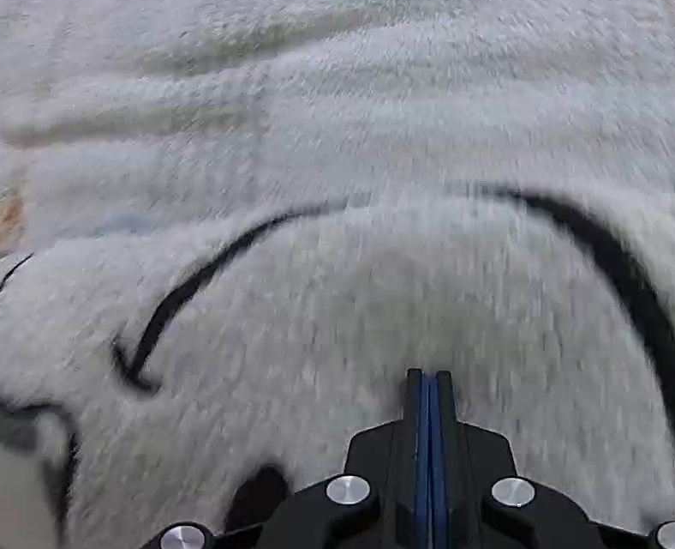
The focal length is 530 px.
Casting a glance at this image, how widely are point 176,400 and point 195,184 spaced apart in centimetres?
7.3

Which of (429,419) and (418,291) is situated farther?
(418,291)

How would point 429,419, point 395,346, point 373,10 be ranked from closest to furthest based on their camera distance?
1. point 429,419
2. point 395,346
3. point 373,10

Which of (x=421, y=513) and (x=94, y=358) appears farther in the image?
(x=94, y=358)

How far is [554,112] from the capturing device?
0.15 metres

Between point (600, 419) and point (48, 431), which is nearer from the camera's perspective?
point (600, 419)

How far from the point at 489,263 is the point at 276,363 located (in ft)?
0.21

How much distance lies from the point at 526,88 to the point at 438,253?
63 millimetres

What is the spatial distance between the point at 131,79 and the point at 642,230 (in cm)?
20.0

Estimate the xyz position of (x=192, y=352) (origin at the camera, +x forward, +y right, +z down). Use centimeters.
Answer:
(15.6, -4.5, 2.4)

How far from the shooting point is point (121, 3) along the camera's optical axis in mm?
219

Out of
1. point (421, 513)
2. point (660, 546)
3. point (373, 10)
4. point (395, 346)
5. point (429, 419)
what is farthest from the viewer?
point (373, 10)

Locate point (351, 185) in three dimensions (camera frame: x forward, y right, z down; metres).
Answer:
(0.161, 0.004, -0.027)

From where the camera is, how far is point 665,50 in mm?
140

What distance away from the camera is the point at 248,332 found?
0.501 ft

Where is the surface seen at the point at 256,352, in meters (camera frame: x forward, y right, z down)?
(0.151, -0.024, 0.022)

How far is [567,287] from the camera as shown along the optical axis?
0.13 meters

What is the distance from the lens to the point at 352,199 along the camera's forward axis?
0.16 m

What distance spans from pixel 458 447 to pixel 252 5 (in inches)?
7.04

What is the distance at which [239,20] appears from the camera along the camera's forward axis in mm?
192

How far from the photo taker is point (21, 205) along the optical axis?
0.21 meters

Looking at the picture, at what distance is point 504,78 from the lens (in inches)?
6.09

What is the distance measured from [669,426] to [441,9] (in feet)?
0.50
